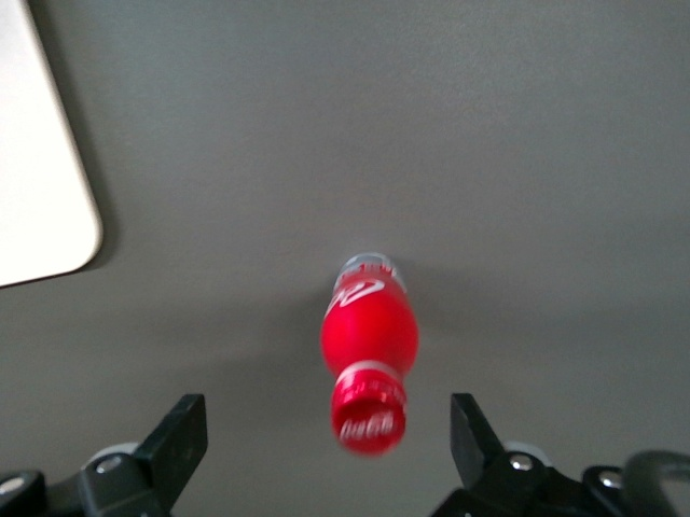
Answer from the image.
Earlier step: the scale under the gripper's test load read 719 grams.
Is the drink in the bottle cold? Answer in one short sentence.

I can't tell its temperature from a photo.

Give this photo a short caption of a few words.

Red bottle between gripper fingers

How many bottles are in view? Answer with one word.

One

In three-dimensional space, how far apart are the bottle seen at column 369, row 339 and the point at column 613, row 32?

0.248 m

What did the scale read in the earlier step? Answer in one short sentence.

The scale read 719 grams.

